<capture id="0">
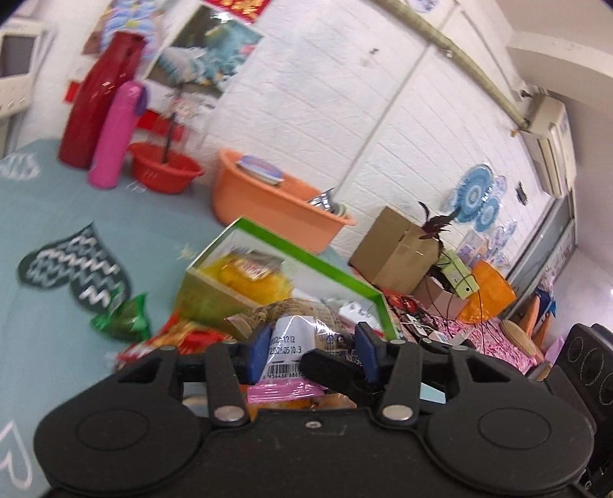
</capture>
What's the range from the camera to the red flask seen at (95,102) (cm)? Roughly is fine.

35

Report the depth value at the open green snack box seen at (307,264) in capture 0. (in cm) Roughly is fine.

47

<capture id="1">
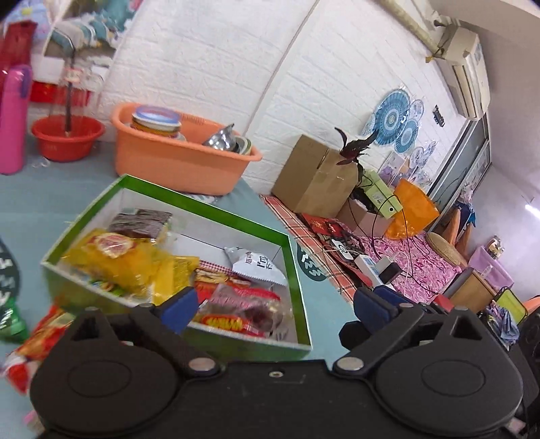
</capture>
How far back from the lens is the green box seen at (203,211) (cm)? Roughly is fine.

36

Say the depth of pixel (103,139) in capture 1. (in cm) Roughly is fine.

50

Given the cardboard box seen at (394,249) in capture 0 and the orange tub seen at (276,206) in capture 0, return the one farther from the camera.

cardboard box

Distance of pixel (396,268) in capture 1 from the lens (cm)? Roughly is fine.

70

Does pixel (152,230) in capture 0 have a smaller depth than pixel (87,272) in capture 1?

No.

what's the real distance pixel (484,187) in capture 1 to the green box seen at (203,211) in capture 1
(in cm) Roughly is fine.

385

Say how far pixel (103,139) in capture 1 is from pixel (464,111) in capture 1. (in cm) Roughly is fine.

199

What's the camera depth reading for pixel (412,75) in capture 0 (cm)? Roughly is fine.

72

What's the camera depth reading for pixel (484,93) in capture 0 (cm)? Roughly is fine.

85

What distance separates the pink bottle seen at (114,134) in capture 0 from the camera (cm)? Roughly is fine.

36

